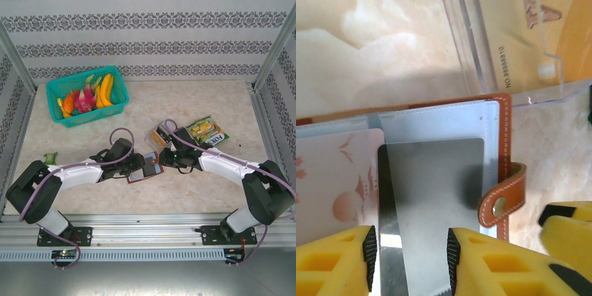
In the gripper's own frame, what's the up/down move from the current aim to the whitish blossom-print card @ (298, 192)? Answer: The whitish blossom-print card @ (298, 192) is 0.8 inches up.
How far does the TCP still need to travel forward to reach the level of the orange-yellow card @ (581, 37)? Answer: Around 2.5 inches forward.
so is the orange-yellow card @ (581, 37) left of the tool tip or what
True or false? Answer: false
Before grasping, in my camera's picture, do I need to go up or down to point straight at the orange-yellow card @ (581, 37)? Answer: Shift up, then it points at the orange-yellow card @ (581, 37).
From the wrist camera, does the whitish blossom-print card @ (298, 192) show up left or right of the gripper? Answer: Looks like left.
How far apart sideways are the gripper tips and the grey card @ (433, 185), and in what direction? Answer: About 0.4 inches to the right.
